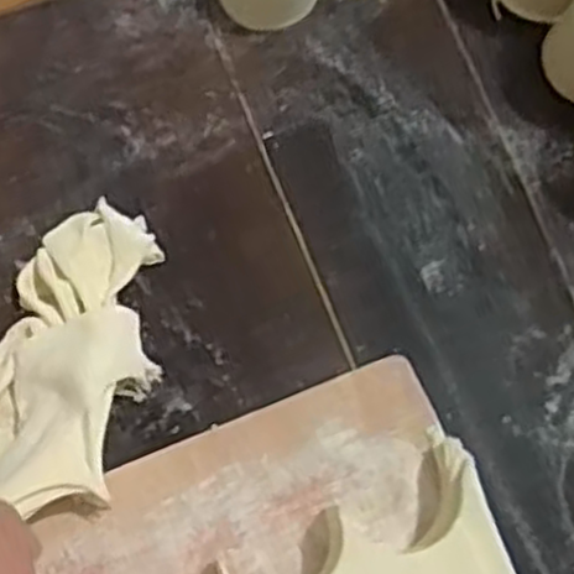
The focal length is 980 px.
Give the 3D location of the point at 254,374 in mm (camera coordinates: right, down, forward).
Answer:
(-22, 57, 642)

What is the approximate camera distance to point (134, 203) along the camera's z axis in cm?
67.4

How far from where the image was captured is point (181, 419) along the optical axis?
0.625m

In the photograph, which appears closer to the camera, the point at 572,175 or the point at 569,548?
the point at 569,548

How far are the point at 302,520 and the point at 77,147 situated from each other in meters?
0.298

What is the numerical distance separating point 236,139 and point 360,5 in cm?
14.1

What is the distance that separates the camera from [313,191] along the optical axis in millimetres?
686

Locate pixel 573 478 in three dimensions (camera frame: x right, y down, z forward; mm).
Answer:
(183, 124, 647)

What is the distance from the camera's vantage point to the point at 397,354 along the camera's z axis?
2.098 feet

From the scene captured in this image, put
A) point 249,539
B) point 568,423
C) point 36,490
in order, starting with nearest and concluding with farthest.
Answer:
point 36,490 → point 249,539 → point 568,423

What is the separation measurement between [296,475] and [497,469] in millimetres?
135

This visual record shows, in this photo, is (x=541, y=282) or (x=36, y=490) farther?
(x=541, y=282)

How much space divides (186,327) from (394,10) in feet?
0.925

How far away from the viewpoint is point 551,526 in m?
0.635

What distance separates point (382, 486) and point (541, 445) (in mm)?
115

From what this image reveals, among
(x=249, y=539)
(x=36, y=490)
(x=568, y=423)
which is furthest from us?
(x=568, y=423)

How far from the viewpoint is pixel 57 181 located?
0.673 meters

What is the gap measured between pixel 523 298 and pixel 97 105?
320mm

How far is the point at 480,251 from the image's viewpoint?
27.04 inches

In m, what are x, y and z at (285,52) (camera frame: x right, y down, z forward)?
(-0.003, -0.164, 0.719)

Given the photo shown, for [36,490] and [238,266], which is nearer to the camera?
[36,490]

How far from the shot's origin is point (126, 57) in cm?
70.2

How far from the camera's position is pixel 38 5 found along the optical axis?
0.709 meters
